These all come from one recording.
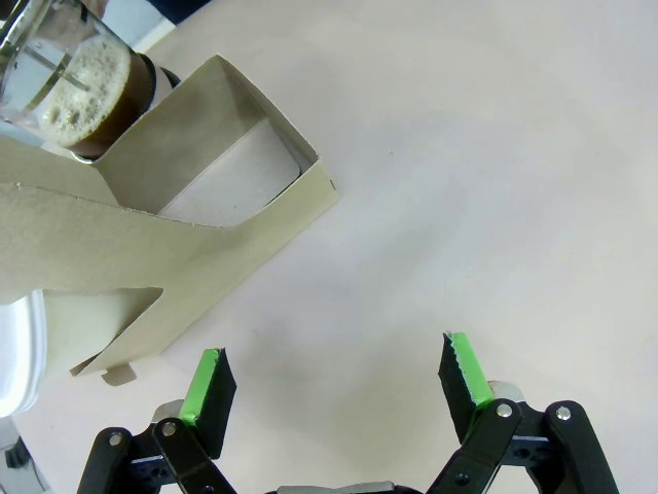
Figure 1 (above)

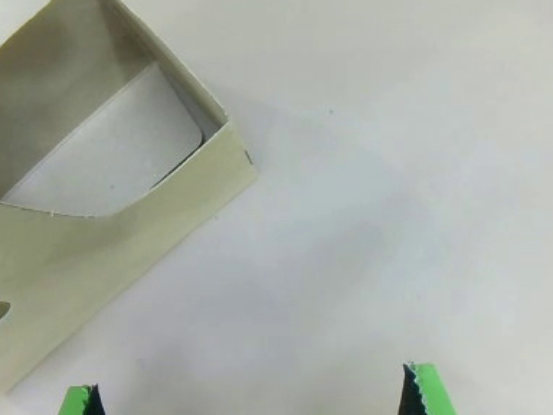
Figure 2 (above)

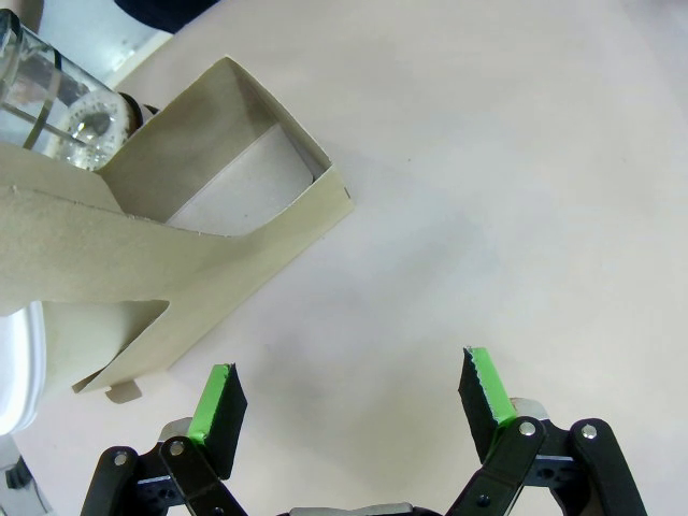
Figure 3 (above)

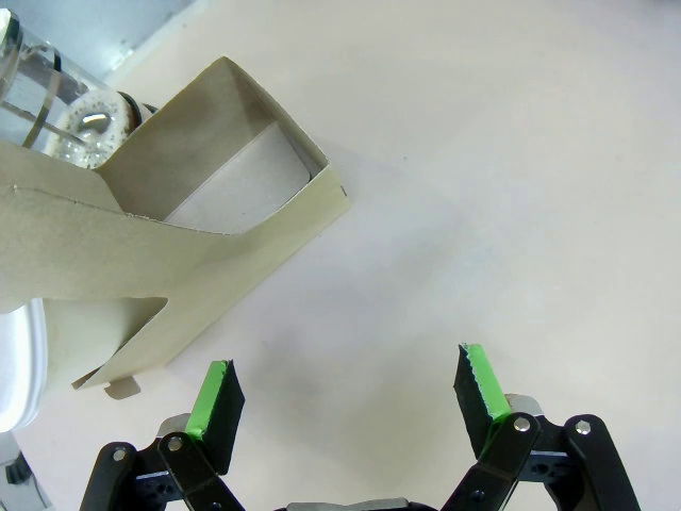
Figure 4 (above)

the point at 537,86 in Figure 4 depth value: 23.4 centimetres
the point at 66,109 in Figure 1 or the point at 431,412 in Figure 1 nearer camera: the point at 66,109 in Figure 1
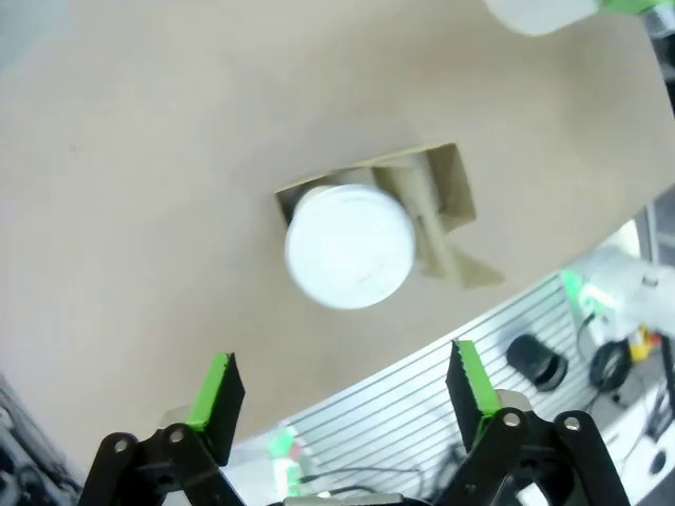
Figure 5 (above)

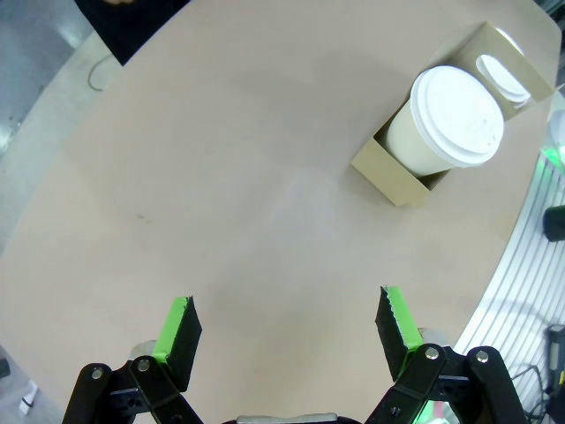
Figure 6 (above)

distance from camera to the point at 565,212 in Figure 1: 22.3 centimetres
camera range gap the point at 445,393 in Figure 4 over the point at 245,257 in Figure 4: 3.4 centimetres
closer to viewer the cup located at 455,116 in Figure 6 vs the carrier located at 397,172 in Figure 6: the cup
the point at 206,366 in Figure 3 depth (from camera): 25.5 centimetres
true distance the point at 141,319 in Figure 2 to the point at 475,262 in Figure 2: 16.2 centimetres
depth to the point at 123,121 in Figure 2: 26.0 centimetres
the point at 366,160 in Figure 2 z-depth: 24.6 centimetres
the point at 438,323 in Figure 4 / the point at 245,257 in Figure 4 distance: 12.4 centimetres
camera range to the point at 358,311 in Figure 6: 37.3 centimetres
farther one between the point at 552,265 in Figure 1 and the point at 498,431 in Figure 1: the point at 552,265 in Figure 1
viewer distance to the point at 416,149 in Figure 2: 24.5 centimetres
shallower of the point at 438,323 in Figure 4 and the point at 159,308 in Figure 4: the point at 159,308 in Figure 4
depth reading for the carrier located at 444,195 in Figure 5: 42.1 centimetres
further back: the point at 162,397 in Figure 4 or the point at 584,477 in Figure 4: the point at 162,397 in Figure 4
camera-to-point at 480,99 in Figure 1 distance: 23.8 centimetres
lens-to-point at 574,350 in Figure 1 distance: 21.5 centimetres
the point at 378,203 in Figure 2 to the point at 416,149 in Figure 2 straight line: 3.3 centimetres
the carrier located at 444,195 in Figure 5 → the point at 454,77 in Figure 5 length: 15.0 centimetres
